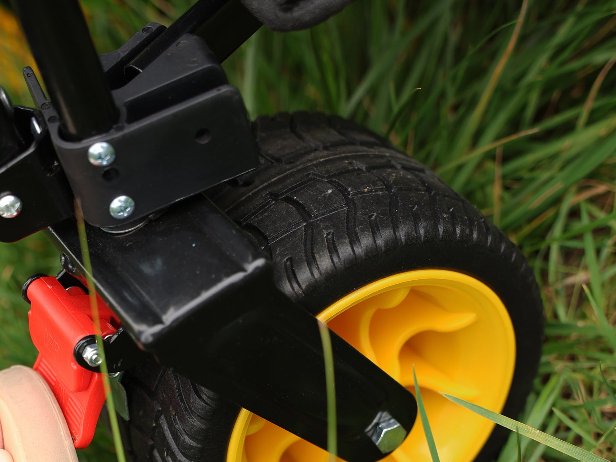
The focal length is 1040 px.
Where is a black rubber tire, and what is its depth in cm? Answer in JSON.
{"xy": [321, 261], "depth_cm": 37.2}
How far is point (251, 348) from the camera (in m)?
0.360
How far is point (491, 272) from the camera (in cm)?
40.8
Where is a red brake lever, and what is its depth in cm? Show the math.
Pixel: (59, 346)
Edge pixels: (51, 276), (86, 446)
Apparent size = sqrt((86 - 51)^2 + (446 - 276)^2) = 174 px
True size ≈ 6.6 cm
Depth = focal length * true size / apparent size = 1040 * 6.6 / 174 = 39.4 cm
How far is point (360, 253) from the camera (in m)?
0.374
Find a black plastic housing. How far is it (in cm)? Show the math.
Pixel: (234, 325)
Edge pixels: (67, 220), (407, 431)
Apparent size = sqrt((407 - 67)^2 + (431 - 220)^2) = 400 px
True size ≈ 13.7 cm
Depth = focal length * true size / apparent size = 1040 * 13.7 / 400 = 35.6 cm
